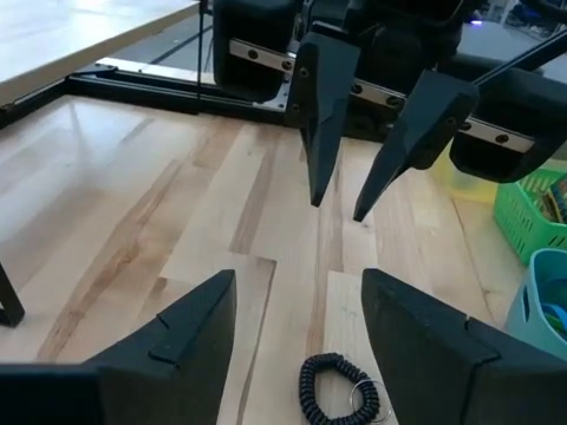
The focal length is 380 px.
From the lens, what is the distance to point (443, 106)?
0.588 ft

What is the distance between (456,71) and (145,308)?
0.24m

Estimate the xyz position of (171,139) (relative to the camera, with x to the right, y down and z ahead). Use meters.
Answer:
(-0.141, -0.091, 0.477)

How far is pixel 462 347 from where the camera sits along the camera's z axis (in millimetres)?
65

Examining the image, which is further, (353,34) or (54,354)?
(54,354)

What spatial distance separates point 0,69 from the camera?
20.9 centimetres

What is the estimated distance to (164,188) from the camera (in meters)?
0.39

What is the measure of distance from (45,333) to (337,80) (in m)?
0.24

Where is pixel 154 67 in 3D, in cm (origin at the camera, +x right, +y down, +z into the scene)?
(-22.0, -24.5, 63.9)

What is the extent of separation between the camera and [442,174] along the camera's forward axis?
0.47 m

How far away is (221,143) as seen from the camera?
48.5cm

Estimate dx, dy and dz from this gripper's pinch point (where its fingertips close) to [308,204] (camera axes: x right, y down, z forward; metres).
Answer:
(0.020, -0.028, 0.291)

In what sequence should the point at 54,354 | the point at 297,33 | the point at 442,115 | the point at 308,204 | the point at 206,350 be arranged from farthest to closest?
the point at 308,204 > the point at 54,354 > the point at 297,33 > the point at 442,115 > the point at 206,350

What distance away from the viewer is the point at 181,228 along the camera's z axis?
0.34 meters

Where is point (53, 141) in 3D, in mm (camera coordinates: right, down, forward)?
(-270, -84, 437)

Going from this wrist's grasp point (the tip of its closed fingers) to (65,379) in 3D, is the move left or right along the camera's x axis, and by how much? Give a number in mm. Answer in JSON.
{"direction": "left", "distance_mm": 25}

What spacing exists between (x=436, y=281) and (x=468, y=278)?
0.03 m

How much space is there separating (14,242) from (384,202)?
0.35m

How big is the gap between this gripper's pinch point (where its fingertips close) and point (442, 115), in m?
0.12

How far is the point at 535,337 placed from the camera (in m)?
0.24

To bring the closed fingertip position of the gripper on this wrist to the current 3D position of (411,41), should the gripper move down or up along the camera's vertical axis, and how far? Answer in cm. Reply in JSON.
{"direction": "up", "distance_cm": 10.6}

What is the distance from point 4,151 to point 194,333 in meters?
0.46

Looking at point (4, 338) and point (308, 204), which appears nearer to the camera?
point (4, 338)

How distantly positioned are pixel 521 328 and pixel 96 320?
286mm

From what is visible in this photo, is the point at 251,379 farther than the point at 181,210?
No

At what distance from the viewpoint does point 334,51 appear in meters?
0.18

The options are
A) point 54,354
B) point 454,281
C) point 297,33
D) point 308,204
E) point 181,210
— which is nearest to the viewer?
point 297,33
